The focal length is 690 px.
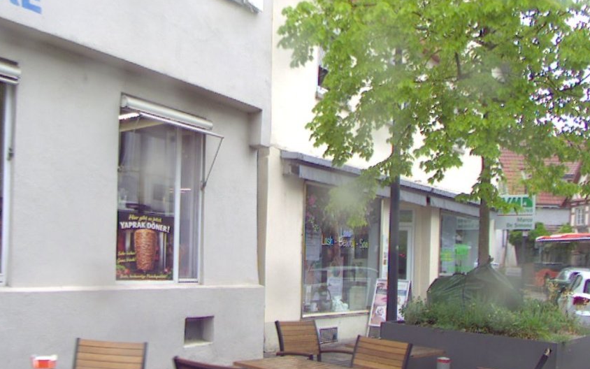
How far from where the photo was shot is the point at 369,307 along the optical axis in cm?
1326

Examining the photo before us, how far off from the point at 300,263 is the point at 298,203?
3.11 feet

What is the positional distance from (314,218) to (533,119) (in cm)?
613

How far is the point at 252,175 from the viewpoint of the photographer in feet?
33.4

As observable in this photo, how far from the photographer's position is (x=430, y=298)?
668cm

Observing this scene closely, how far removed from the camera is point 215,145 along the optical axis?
905 cm

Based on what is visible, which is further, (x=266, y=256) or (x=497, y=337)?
(x=266, y=256)

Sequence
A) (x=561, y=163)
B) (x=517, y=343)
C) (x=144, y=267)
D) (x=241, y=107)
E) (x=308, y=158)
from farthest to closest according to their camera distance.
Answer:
(x=308, y=158), (x=241, y=107), (x=144, y=267), (x=561, y=163), (x=517, y=343)

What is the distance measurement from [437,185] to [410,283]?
7.05 feet

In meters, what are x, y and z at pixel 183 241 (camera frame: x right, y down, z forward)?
(-1.40, 0.67, 8.53)

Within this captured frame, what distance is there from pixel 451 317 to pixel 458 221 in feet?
42.3

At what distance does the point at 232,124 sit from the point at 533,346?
4966 millimetres

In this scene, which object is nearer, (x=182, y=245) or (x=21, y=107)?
(x=21, y=107)

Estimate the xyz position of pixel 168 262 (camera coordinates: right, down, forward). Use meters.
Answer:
(-1.53, 0.90, 8.25)

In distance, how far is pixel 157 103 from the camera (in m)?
8.01

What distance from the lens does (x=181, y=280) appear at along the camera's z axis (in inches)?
325

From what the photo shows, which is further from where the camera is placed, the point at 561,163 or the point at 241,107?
the point at 241,107

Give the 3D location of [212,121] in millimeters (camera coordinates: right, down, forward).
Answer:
(-1081, -785, 9004)

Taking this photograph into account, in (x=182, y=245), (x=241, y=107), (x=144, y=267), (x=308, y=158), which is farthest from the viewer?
(x=308, y=158)

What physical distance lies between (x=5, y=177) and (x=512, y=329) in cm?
470

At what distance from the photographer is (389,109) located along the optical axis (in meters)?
6.70

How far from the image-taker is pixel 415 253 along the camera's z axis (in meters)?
15.9

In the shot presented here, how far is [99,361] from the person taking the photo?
4.29m
